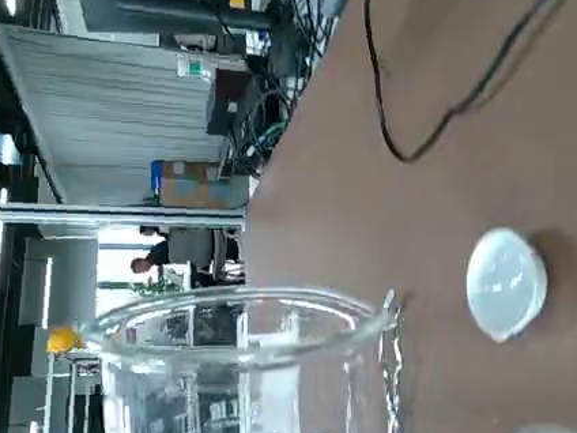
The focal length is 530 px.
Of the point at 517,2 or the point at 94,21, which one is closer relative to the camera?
the point at 517,2

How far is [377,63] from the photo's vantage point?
0.597m

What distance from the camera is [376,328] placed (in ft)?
0.371

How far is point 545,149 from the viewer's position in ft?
1.088

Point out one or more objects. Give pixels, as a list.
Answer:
- clear empty glass beaker [248,417]

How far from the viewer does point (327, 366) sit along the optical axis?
10.3cm

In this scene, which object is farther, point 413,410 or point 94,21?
point 94,21

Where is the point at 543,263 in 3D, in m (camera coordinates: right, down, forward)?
(0.159, 0.029, 0.323)

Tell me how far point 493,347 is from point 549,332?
0.187ft

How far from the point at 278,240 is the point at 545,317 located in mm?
717

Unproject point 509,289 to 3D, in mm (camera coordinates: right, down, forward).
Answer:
(139, 46, 325)

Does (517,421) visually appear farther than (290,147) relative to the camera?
No

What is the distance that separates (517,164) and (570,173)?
0.050 m

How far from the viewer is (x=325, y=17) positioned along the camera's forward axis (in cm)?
80.6

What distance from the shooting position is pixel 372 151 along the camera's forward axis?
1.972 feet

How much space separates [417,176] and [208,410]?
42.4 cm

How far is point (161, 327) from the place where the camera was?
139 millimetres

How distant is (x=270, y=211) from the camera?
1106 millimetres
